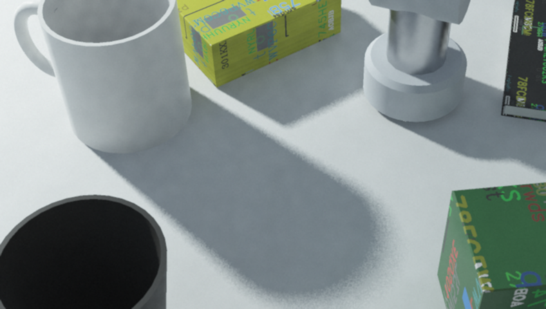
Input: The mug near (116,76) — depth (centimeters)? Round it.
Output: About 54 cm
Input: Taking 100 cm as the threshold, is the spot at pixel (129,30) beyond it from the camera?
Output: No
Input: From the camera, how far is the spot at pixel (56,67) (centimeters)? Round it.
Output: About 56 cm
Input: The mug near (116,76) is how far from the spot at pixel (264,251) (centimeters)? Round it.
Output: About 15 cm
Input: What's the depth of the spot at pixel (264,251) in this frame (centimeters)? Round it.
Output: About 53 cm
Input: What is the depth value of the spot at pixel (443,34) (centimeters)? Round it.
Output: About 57 cm
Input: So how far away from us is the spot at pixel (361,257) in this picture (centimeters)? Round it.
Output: About 52 cm
